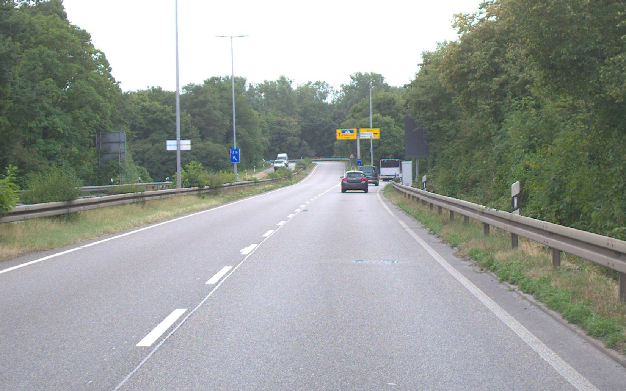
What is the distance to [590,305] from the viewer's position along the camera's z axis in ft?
43.4

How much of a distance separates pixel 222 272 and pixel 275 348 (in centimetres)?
806

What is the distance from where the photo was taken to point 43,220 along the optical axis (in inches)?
1094

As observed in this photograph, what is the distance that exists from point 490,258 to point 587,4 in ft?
28.0

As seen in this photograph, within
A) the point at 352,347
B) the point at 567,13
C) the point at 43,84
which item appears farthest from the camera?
the point at 43,84

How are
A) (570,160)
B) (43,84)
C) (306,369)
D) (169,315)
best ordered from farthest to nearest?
1. (43,84)
2. (570,160)
3. (169,315)
4. (306,369)

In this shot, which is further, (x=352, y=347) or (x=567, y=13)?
(x=567, y=13)

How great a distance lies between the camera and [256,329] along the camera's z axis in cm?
1259

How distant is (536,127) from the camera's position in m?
47.6

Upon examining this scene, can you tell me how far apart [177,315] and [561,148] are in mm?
26711

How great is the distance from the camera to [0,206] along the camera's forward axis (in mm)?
23786

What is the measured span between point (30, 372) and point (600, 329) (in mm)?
4972

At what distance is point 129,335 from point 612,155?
22.9 meters

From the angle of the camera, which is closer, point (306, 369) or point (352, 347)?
point (306, 369)

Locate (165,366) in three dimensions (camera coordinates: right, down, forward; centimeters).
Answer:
(-115, 132, 1014)

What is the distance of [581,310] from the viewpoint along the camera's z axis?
41.6 feet

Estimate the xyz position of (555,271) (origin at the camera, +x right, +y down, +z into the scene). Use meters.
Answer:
(3.15, 0.99, 16.85)

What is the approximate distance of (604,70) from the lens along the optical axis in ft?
90.8

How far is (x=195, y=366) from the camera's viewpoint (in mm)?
10183

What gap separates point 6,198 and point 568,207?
1689 cm

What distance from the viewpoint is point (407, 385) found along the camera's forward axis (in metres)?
9.32

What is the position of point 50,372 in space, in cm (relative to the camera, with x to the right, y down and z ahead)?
(-198, 133, 987)

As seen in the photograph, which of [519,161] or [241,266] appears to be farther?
[519,161]
